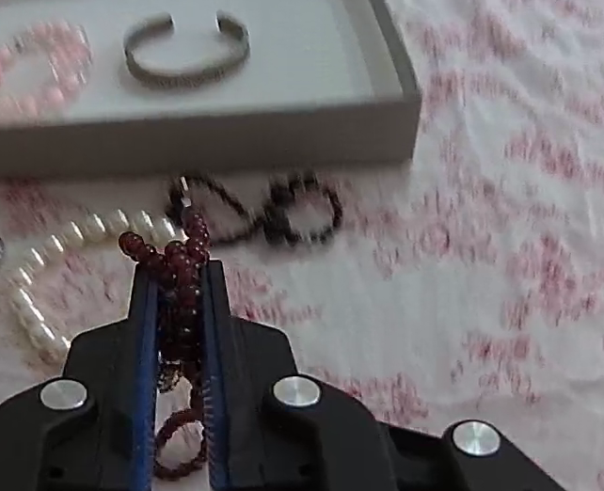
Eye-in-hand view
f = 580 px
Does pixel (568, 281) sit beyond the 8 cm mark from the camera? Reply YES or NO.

YES

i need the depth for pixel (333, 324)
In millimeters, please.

197 mm

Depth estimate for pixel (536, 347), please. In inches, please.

7.5 in

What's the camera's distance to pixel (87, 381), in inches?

3.3 in

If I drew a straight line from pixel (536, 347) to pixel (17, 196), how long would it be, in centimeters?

21.8 cm

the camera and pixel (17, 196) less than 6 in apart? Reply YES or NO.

NO

